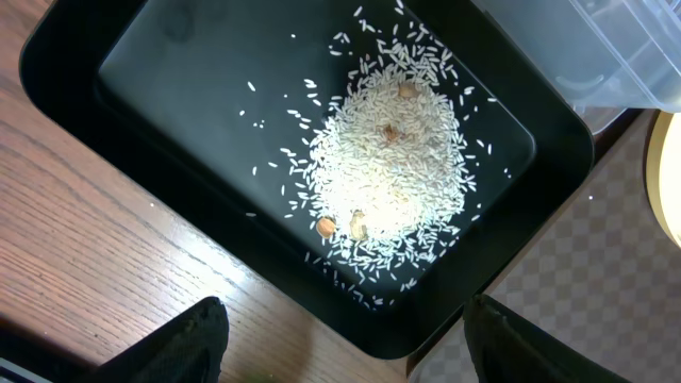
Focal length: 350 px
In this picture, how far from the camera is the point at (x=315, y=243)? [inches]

approx. 9.4 inches

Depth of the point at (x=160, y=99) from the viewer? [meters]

approx. 0.214 meters

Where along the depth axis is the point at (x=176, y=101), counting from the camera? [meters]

approx. 0.215 meters

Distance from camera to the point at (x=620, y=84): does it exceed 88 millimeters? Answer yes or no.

yes

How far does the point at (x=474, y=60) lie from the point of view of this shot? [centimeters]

approx. 21.2 centimeters

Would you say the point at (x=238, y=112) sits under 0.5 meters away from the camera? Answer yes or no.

yes

